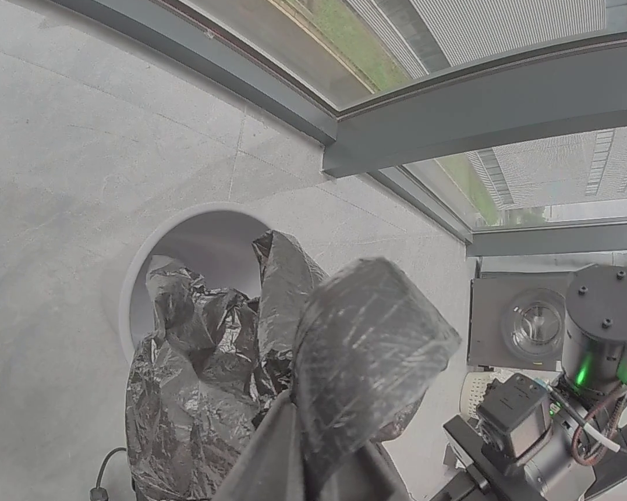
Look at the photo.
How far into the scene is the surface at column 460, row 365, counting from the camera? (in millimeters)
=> 1765 millimeters
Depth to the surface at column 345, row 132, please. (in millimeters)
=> 719 millimeters
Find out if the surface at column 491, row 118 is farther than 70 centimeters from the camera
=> no
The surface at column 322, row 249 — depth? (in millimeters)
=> 763 millimeters
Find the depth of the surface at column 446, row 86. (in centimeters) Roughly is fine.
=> 57 centimeters
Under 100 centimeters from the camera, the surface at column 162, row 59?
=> yes
